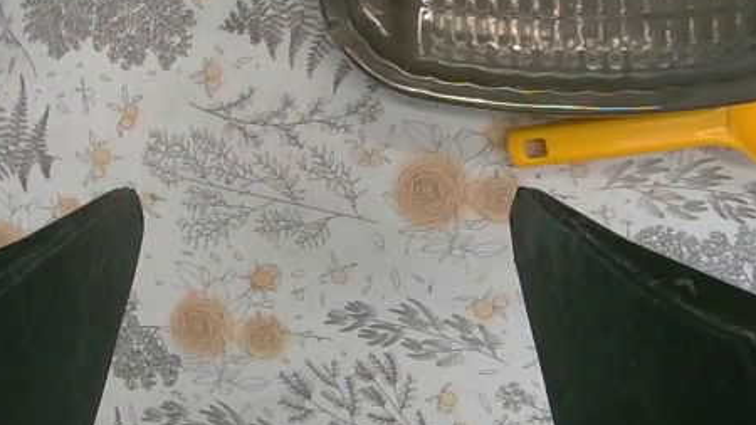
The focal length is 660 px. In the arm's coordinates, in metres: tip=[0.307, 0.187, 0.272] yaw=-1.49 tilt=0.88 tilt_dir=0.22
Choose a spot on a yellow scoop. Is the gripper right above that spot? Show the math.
Yellow scoop: at (735, 135)
Spot straight below the gripper: (400, 149)
Error right in the image ~ 0.171 m
Error up in the image ~ 0.009 m
Image right, in the arm's axes = (cos(yaw), sin(yaw)) = (cos(-1.49), sin(-1.49)) = (0.081, -0.997)
Image up, in the arm's axes = (-sin(yaw), cos(yaw)) = (0.997, 0.081)
Move = error right * image right + error up * image up = 0.171 * (0.081, -0.997) + 0.009 * (0.997, 0.081) = (0.023, -0.170) m
Goal = tip + move = (0.307, 0.187) + (0.023, -0.170) = (0.330, 0.017) m
Distance to move = sqrt(0.023**2 + (-0.170)**2) = 0.172 m
Lined up (within 0.02 m)? 0.172 >= 0.02, so no
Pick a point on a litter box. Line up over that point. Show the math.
Litter box: at (585, 27)
Spot straight below the gripper: (400, 149)
Error right in the image ~ 0.091 m
Error up in the image ~ 0.061 m
Image right, in the arm's axes = (cos(yaw), sin(yaw)) = (cos(-1.49), sin(-1.49)) = (0.081, -0.997)
Image up, in the arm's axes = (-sin(yaw), cos(yaw)) = (0.997, 0.081)
Move = error right * image right + error up * image up = 0.091 * (0.081, -0.997) + 0.061 * (0.997, 0.081) = (0.068, -0.086) m
Goal = tip + move = (0.307, 0.187) + (0.068, -0.086) = (0.375, 0.101) m
Distance to move = sqrt(0.068**2 + (-0.086)**2) = 0.110 m
Already lined up (within 0.02 m)? 0.110 >= 0.02, so no
